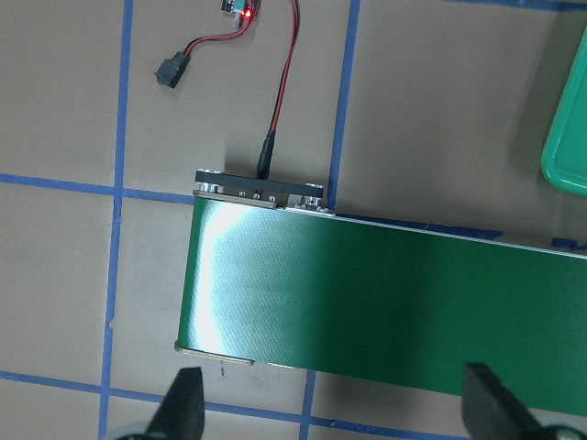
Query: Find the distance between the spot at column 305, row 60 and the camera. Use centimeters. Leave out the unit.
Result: 44.6
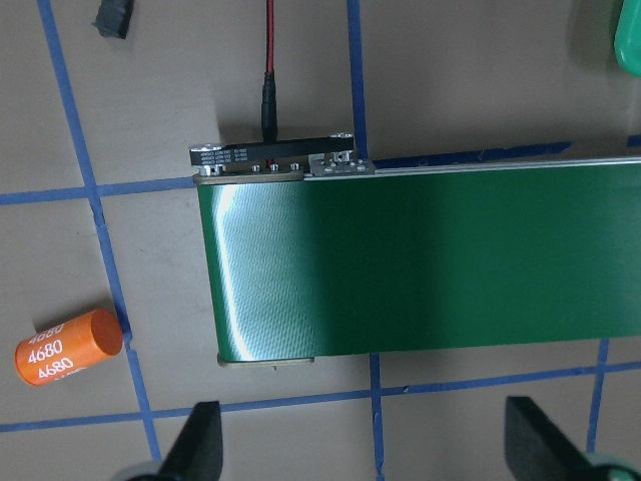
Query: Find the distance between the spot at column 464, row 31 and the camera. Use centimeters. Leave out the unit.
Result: 37.9
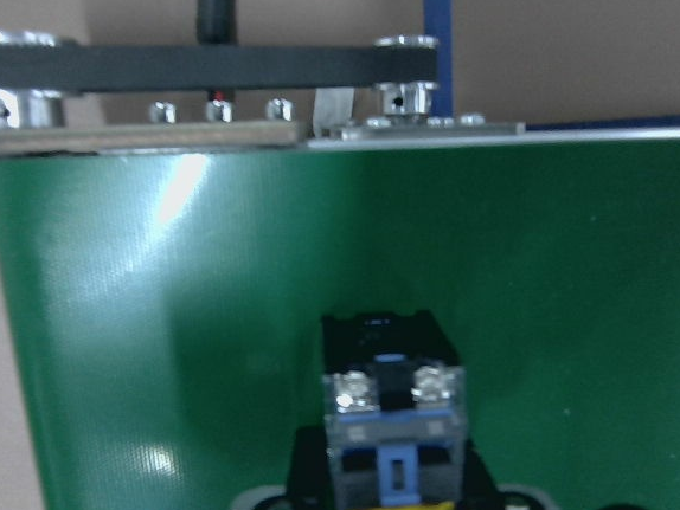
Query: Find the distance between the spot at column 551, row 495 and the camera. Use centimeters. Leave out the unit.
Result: 16.1
